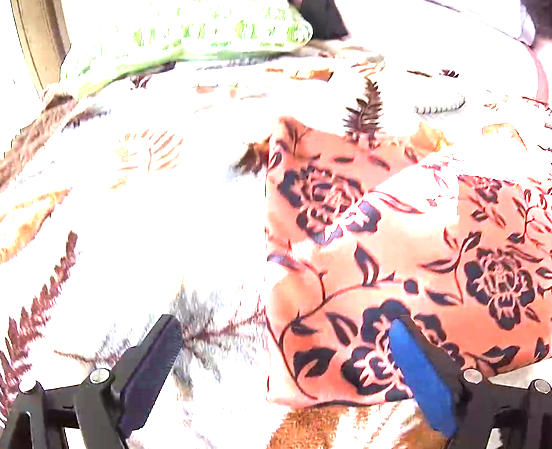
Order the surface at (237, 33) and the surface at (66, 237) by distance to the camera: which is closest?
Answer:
The surface at (66, 237)
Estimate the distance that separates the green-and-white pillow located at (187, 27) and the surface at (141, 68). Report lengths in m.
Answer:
0.127 m
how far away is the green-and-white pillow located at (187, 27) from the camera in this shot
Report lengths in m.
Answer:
0.389 m
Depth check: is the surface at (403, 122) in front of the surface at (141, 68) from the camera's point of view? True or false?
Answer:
True
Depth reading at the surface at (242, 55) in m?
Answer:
0.468 m
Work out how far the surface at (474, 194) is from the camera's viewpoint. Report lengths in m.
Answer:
0.219 m
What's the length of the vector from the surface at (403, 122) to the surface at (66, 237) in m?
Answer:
0.433 m
